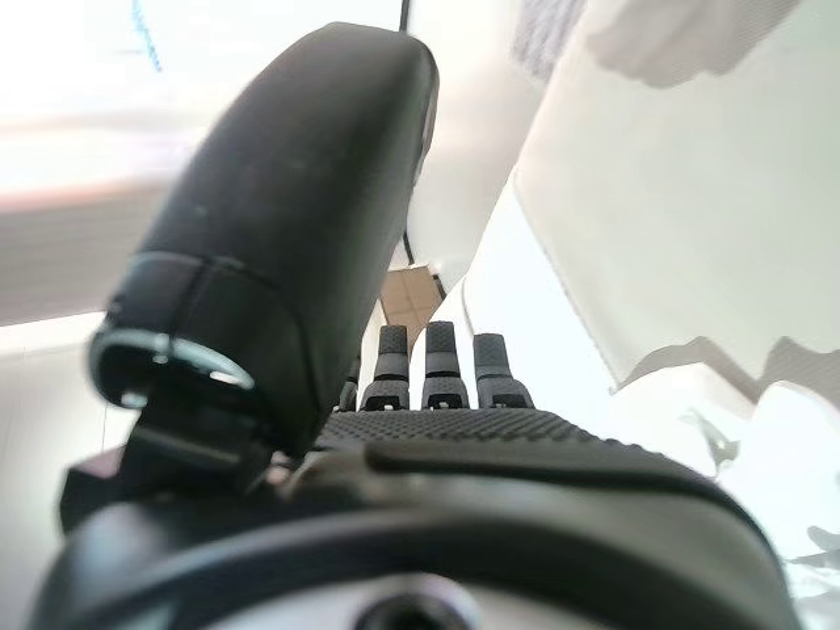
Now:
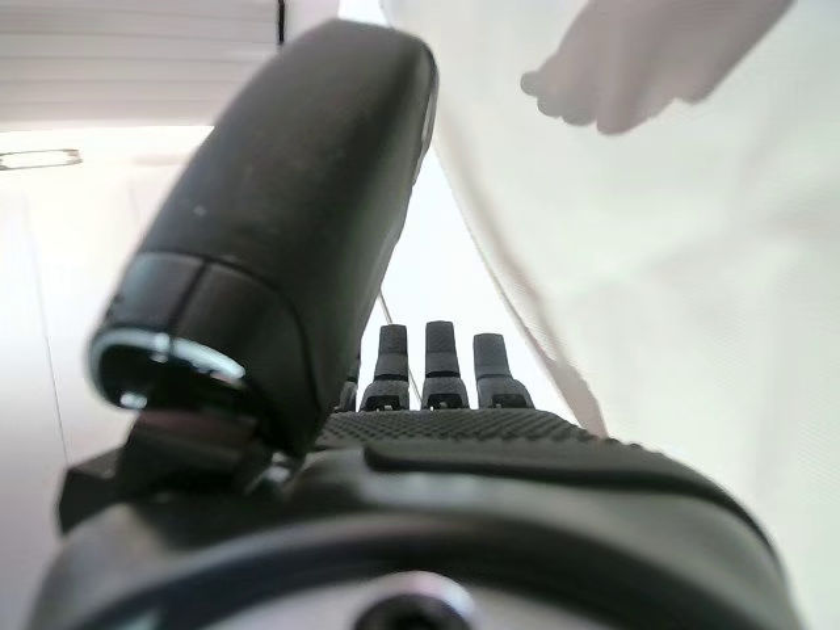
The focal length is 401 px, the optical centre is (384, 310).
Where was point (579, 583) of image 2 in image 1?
on the gripper
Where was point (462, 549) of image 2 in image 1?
on the gripper
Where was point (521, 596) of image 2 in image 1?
on the gripper
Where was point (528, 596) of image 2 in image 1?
on the gripper
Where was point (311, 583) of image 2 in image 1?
on the gripper
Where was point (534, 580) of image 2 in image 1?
on the gripper
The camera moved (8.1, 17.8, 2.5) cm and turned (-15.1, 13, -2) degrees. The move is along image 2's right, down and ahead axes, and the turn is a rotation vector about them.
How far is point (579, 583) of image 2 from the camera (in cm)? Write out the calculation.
In image 1: it moves with the camera, so can't triangulate
Depth by eye ≈ 4.9 cm
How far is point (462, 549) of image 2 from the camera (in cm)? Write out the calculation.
In image 1: it moves with the camera, so can't triangulate
Depth by eye ≈ 5.1 cm
